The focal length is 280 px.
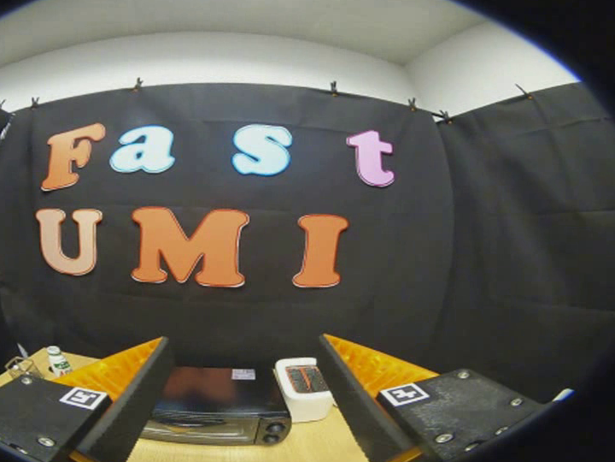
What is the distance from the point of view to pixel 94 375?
0.074 meters

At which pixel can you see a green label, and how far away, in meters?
(57, 362), 0.457 meters

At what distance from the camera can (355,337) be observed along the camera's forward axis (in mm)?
1024

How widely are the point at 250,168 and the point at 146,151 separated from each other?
1.343 feet

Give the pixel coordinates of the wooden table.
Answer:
(279,461)

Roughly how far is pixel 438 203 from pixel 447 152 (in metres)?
0.333

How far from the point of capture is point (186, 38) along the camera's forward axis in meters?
1.400

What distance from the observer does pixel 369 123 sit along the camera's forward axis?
1127 millimetres

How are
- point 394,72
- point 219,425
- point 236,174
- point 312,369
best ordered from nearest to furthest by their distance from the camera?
point 219,425
point 312,369
point 236,174
point 394,72

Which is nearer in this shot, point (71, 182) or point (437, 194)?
point (71, 182)

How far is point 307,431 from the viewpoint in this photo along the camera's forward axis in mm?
533

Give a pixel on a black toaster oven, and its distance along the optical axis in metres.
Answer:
[219,414], 0.417 metres

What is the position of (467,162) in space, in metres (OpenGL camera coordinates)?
(0.789, 0.371, -1.144)

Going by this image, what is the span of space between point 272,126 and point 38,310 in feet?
4.374

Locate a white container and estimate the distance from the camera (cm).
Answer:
[304, 387], 62.0 cm

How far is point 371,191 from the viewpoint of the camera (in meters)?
1.088

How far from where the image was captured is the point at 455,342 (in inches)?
41.25

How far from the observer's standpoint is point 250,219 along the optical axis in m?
0.960

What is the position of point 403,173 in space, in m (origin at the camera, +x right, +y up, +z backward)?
(0.427, 0.284, -1.145)

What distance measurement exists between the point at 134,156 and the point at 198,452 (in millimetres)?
1107

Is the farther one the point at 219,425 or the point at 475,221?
the point at 475,221
